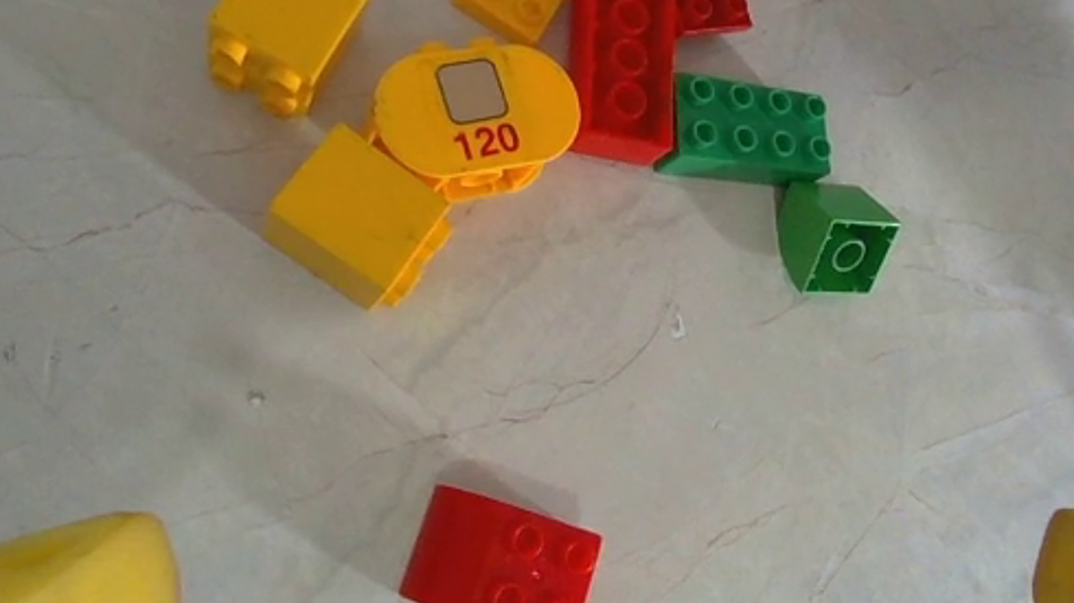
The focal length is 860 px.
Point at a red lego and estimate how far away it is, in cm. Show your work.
Location: (494, 564)
Opposite edges: (416, 538), (587, 595)
Size in pixels = sqrt((587 - 416)**2 + (595 - 538)**2) = 180 px
Physical size ~ 5.1 cm
Depth = focal length * physical size / size in pixels = 860 * 5.1 / 180 = 24.4 cm
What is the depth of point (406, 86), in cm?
24.5
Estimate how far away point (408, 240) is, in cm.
23.4
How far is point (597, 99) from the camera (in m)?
0.284
